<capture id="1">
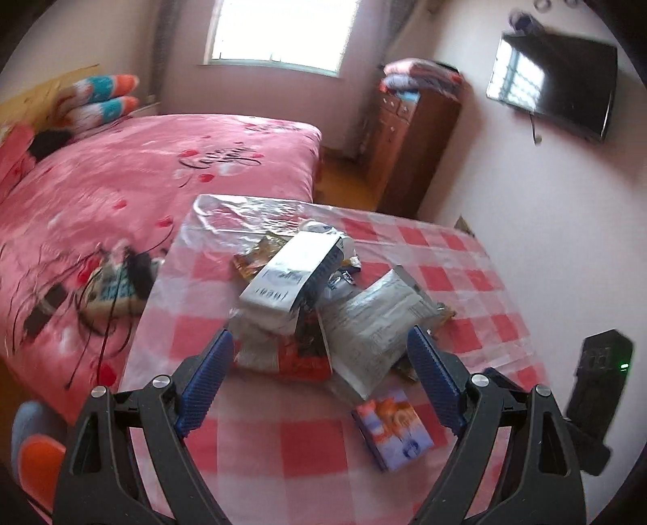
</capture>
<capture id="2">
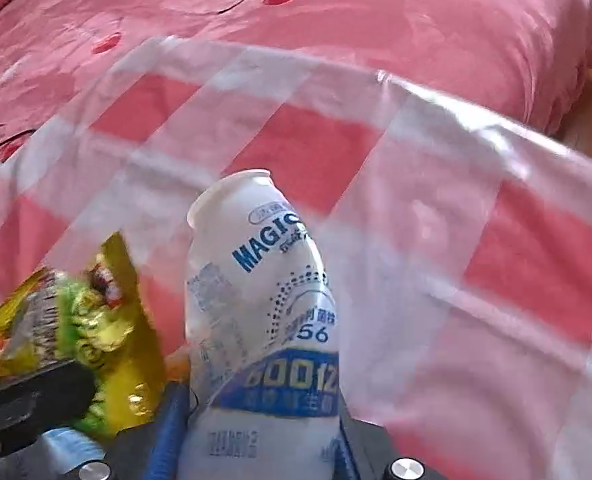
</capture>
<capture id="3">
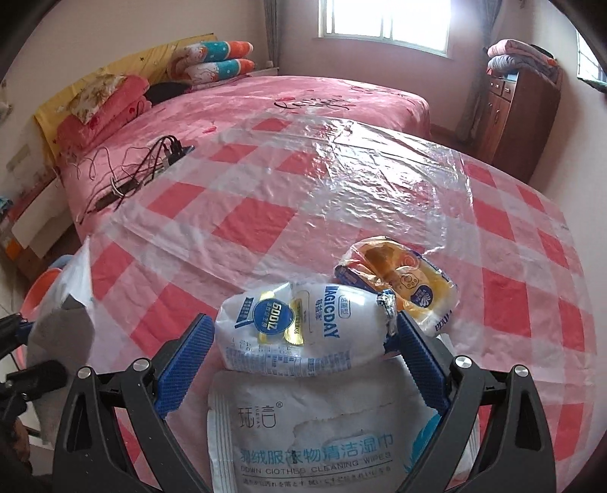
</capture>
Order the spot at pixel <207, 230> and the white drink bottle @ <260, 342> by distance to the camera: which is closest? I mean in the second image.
white drink bottle @ <260, 342>

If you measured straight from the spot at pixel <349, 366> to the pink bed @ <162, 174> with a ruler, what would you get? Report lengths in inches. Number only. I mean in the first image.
30.9

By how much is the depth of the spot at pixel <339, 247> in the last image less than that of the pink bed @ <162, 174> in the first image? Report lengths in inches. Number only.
18.4

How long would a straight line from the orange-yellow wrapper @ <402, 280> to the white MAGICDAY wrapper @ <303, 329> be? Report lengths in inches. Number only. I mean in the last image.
3.0

